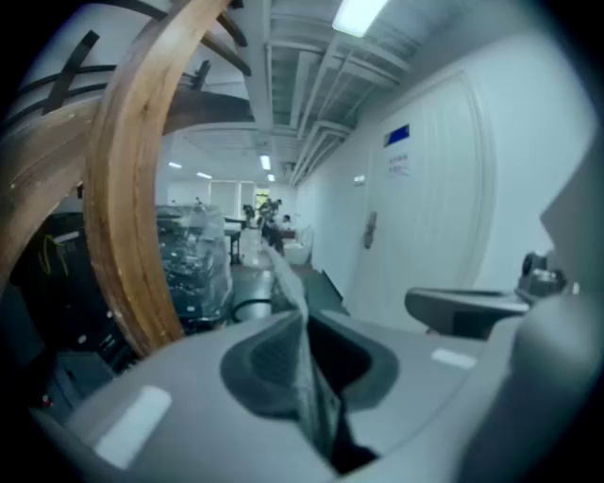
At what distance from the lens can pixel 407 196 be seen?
82.6 centimetres

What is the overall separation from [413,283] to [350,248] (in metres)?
0.908

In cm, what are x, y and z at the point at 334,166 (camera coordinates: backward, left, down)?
(-223.9, -54.5, -128.8)

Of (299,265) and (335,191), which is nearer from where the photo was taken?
(335,191)

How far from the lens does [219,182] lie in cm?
414.8

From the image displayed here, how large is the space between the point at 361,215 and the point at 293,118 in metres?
1.585

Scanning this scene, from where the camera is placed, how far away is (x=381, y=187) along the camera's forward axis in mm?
1093

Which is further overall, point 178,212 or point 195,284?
point 195,284

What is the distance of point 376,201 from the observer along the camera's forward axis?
117.2 cm

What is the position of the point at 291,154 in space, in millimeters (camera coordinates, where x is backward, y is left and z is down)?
(-3572, 320, -2426)

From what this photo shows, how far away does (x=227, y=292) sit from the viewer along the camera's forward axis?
120.1 cm

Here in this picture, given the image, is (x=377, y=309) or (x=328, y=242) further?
(x=328, y=242)

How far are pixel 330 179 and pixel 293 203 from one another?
258.5cm

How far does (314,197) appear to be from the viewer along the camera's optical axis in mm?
3454

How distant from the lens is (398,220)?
0.909 metres

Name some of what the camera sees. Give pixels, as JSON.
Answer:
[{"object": "dust bag", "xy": [291, 288]}]

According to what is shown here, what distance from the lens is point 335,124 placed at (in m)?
1.516

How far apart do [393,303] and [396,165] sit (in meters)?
1.039
